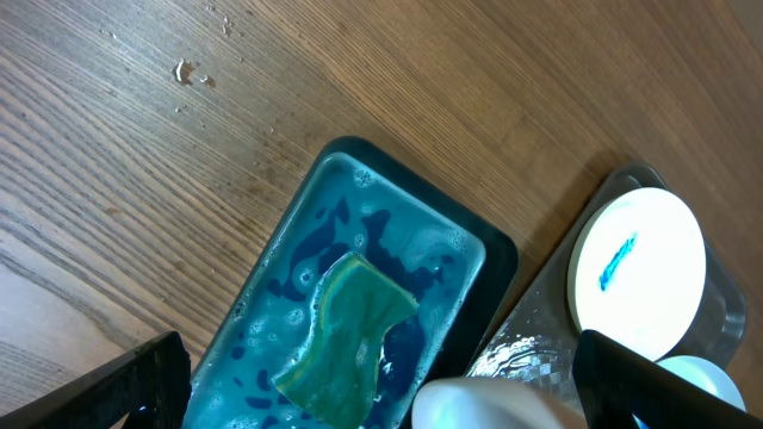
Report the distance the green-yellow sponge at pixel (x=346, y=340) lies ahead of the fingertips along the gripper's heading. Roughly is fine.

Approximately 14 centimetres.

How far ahead of the fingertips is the basin at pixel (x=286, y=257), measured along the gripper's pointing direction? Roughly is fine.

Estimated 18 centimetres.

In this wrist-cam shot, is the basin at pixel (x=286, y=257) right of the fingers?

no

Check whether the green-yellow sponge at pixel (x=346, y=340) lies right of the TCP.

no

